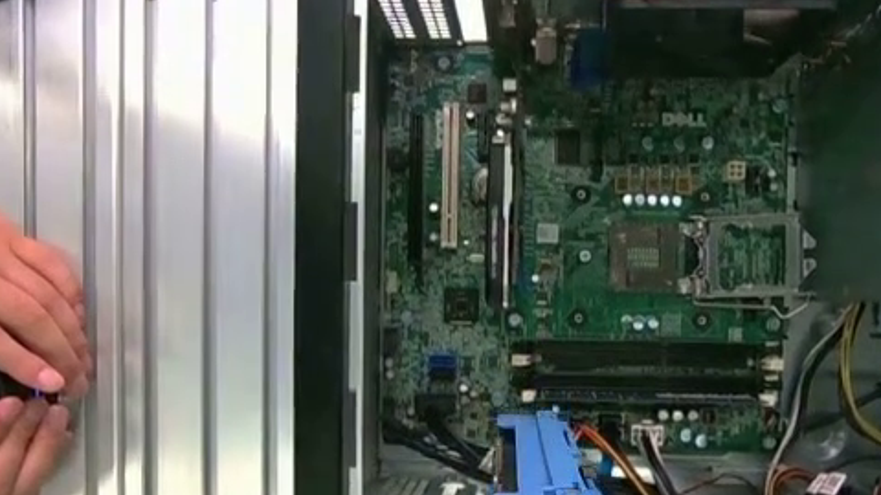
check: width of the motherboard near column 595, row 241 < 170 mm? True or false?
False.
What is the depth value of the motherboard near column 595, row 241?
442 mm.
